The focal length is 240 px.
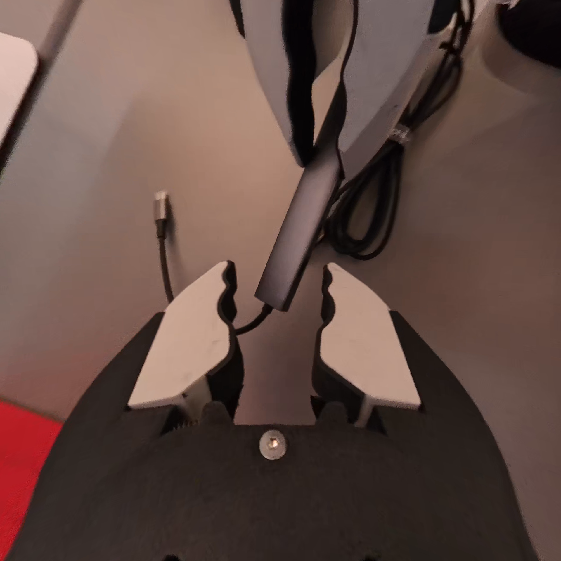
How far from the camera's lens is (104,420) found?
0.058 m

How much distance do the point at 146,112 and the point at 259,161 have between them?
4.80 inches

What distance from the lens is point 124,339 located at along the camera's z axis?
8.06 inches

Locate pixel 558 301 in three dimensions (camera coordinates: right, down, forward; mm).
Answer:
(203, 15, 172)

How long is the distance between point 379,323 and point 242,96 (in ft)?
0.769

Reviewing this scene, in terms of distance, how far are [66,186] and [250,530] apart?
0.302 metres

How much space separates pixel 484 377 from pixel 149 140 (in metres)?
0.342

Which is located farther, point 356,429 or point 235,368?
point 235,368

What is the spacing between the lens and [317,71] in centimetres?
12.0

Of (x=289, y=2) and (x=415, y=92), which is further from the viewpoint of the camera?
(x=415, y=92)

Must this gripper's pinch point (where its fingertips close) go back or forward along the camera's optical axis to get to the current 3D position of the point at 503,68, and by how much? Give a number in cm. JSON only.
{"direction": "forward", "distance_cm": 4.6}

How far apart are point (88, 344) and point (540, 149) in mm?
403

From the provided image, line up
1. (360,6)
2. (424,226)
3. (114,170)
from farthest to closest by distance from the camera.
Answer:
1. (114,170)
2. (424,226)
3. (360,6)

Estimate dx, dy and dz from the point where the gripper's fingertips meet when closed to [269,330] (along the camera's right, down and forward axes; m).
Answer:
(-0.008, 0.050, 0.048)

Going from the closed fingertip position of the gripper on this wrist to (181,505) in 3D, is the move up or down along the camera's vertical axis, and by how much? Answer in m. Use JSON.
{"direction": "down", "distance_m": 0.049}

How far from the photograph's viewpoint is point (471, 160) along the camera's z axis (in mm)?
187

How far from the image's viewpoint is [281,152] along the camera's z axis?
205 millimetres

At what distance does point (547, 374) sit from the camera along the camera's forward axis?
0.168 meters

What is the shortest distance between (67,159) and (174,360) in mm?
272

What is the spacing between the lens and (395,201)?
183 millimetres

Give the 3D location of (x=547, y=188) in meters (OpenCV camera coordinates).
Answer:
(0.203, -0.070, 0.179)

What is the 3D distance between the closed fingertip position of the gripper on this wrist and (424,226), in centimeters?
12.7

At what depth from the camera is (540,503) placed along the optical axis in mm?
162

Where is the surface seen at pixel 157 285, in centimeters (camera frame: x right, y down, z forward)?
(-10.7, 0.4, 20.6)

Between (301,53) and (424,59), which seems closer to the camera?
(424,59)

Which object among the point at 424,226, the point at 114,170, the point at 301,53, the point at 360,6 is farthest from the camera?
the point at 114,170

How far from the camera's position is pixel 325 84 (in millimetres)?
206
